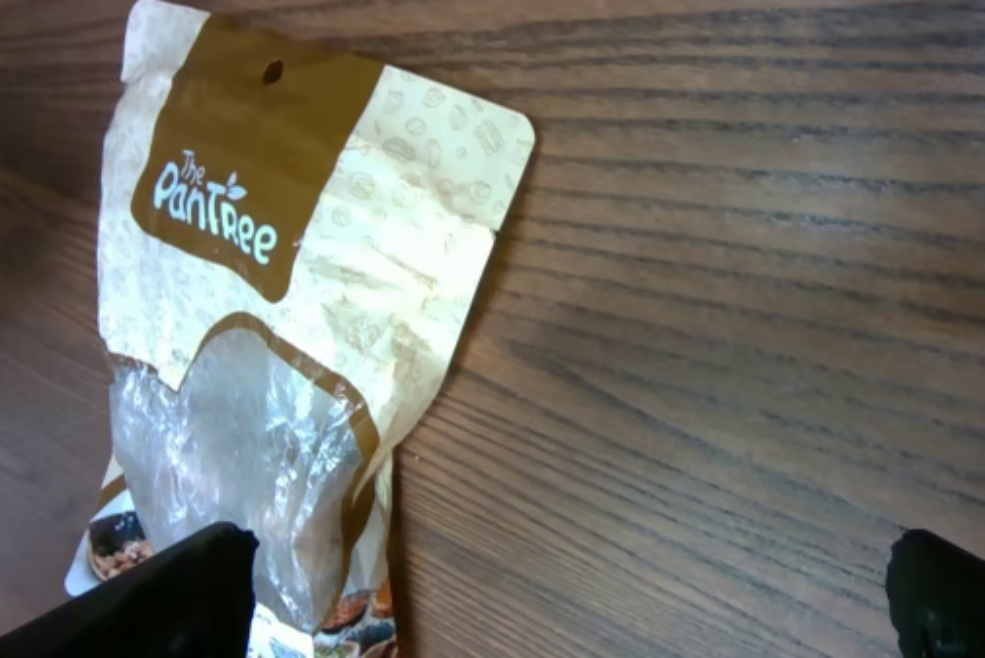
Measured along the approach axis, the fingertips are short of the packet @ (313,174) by 84 mm.
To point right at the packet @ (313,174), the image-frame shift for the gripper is up.
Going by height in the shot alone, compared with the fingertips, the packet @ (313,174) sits higher.
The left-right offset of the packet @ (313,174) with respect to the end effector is 68 mm left.
